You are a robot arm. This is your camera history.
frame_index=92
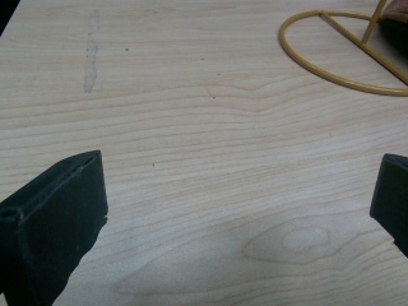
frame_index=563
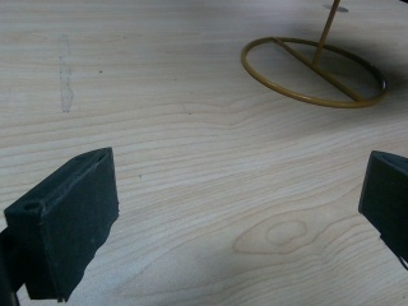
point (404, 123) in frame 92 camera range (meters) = 0.194
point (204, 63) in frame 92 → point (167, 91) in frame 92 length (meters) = 0.050
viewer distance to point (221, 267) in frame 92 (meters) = 0.122
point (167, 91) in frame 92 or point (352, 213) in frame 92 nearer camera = point (352, 213) in frame 92
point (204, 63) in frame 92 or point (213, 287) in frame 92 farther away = point (204, 63) in frame 92
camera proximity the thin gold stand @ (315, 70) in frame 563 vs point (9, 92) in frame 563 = point (9, 92) in frame 563
